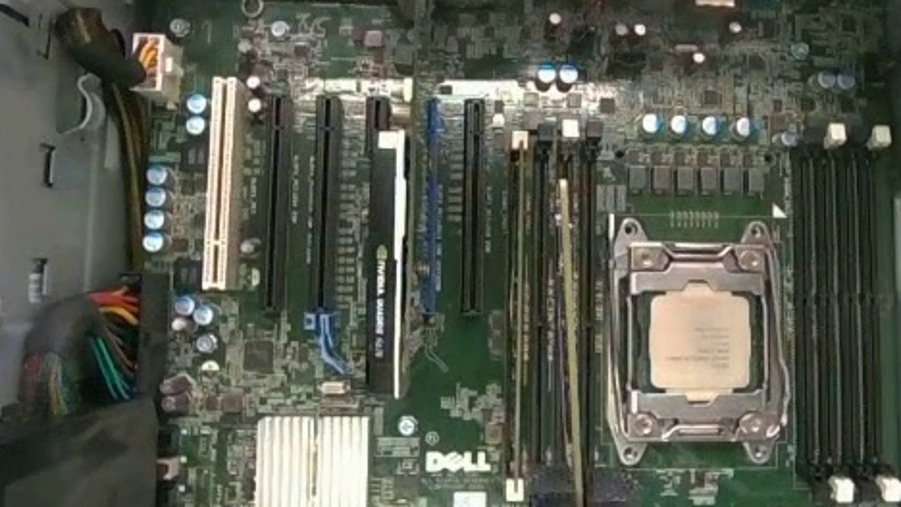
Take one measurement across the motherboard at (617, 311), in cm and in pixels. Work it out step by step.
Actual size ≈ 30.2 cm
Edges: (171, 325), (890, 304)
Size in the image = √((890 − 171)² + (325 − 304)²) = 719 px
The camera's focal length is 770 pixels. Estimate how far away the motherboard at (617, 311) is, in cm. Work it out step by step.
Distance = focal length × actual size / size in the image = 770 × 30.2 / 719 = 32.3 cm
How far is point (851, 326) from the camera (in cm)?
33.0
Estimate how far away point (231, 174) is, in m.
0.30
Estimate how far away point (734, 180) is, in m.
0.33
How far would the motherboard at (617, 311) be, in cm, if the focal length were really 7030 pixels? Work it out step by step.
Distance = focal length × actual size / size in the image = 7030 × 30.2 / 719 = 295.3 cm
